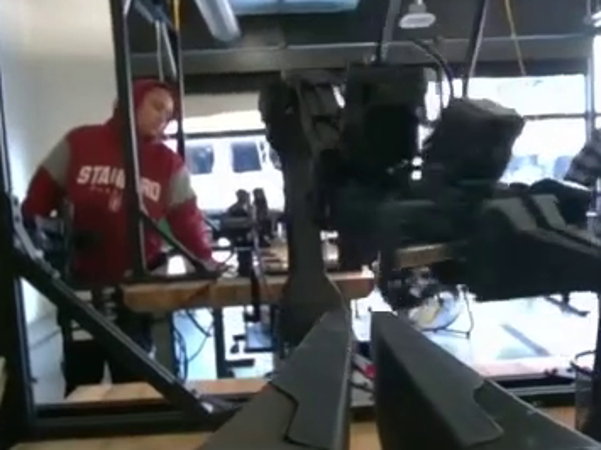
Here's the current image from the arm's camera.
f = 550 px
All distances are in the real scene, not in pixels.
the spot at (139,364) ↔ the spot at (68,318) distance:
10.0 centimetres
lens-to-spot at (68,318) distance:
66.2 centimetres
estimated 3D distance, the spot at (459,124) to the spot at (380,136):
5.6 centimetres
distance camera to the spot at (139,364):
66.4 centimetres
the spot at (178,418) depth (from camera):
67.4 centimetres
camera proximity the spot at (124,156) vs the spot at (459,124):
the spot at (459,124)
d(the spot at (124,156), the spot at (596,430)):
166.9 centimetres
